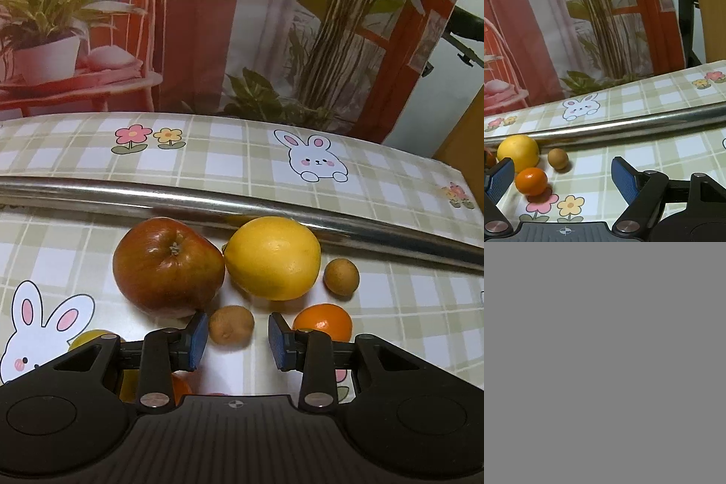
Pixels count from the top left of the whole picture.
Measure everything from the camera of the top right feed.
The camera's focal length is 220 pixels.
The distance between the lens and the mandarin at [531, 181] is 0.239 metres.
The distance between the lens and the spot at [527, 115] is 0.444 metres.
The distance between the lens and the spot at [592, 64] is 0.629 metres.
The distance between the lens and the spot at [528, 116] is 0.439 metres.
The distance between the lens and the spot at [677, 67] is 0.631 metres.
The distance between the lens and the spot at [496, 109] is 0.687 metres.
